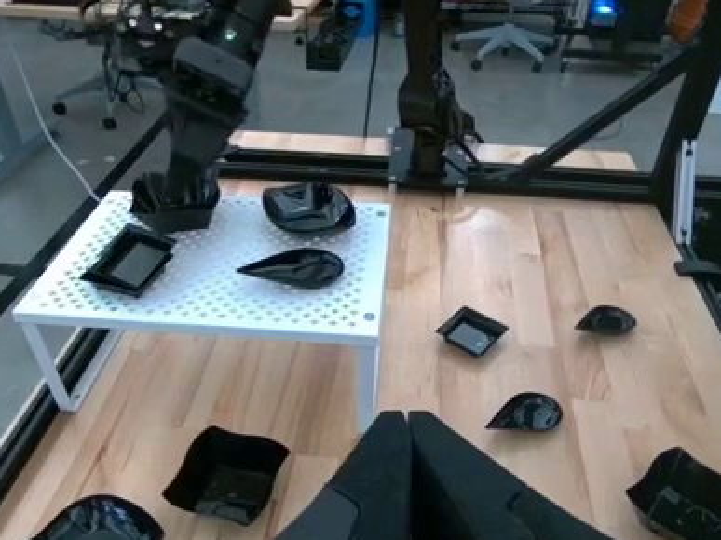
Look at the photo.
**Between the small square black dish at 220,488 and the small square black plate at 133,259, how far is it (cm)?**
22 centimetres

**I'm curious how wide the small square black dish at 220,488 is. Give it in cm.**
8 centimetres

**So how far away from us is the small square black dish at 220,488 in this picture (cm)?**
52 centimetres

